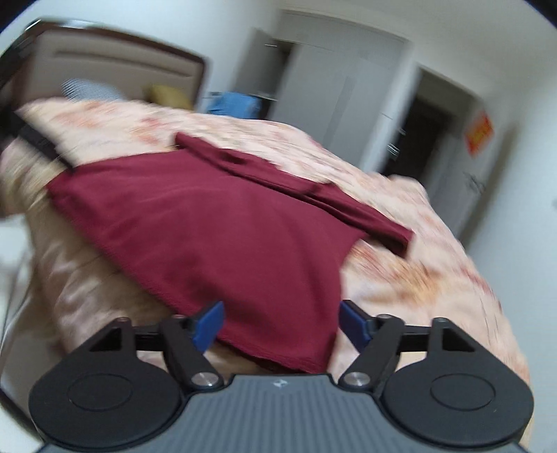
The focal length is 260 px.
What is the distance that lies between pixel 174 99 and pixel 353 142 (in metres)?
2.033

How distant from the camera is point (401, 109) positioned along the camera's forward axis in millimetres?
2508

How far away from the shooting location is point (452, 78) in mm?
2111

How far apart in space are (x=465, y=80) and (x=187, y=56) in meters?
3.051

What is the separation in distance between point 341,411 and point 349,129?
3.167 metres

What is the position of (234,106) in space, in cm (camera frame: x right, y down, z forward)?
(-54.1, -156.3, 269.0)

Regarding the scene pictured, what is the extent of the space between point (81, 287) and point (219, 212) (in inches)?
6.77

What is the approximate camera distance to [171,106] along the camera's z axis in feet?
5.438

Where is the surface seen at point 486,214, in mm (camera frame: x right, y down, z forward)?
(2043, -264, 1978)

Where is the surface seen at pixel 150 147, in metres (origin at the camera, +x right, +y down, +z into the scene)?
(-0.273, -0.196, 0.468)

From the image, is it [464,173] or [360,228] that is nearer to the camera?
[360,228]

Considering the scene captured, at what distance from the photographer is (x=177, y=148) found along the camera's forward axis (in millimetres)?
521

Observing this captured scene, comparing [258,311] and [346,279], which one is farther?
[346,279]

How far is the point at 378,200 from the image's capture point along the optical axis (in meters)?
0.748

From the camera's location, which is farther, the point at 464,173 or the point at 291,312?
the point at 464,173

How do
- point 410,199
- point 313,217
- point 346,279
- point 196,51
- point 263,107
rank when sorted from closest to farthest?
1. point 346,279
2. point 313,217
3. point 410,199
4. point 196,51
5. point 263,107

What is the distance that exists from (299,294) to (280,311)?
3.0 cm

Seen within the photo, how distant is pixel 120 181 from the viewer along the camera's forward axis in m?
0.271

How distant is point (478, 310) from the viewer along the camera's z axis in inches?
11.94

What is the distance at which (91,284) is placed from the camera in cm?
19.4

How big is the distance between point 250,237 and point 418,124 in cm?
465.0

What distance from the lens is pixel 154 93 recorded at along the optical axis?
1.591 meters

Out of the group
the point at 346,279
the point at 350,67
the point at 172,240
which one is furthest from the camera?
the point at 350,67
